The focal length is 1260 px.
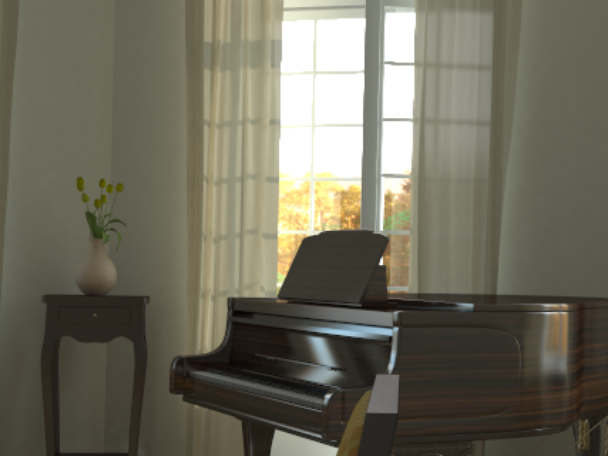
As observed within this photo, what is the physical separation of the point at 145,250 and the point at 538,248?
6.99ft

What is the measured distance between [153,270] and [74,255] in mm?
425

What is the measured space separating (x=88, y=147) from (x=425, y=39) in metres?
1.97

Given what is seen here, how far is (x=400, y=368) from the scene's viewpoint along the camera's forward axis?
4.04 m

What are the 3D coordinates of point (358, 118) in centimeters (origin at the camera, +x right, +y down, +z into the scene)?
(29, -59, 682)

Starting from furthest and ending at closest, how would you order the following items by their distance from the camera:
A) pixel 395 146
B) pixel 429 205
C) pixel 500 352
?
pixel 395 146
pixel 429 205
pixel 500 352

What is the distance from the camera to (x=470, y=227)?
242 inches

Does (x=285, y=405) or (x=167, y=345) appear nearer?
(x=285, y=405)

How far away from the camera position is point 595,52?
240 inches

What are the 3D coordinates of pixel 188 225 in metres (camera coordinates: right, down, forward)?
(-0.59, -0.01, 6.59)

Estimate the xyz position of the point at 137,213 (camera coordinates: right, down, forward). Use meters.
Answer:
(-0.90, -0.08, 6.90)

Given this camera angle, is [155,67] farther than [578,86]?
Yes

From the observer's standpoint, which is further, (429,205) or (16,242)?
(16,242)

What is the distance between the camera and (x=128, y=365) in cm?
688

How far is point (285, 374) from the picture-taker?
15.8 feet

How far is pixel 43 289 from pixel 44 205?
17.6 inches

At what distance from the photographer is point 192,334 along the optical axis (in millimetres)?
6604

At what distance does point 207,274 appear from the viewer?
6543 mm

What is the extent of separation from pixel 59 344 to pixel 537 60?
2.86 metres

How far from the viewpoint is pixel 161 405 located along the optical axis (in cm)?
681

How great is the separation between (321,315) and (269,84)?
2.23 m

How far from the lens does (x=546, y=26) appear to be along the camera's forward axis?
20.3ft

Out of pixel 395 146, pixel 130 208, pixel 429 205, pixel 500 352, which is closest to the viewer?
pixel 500 352
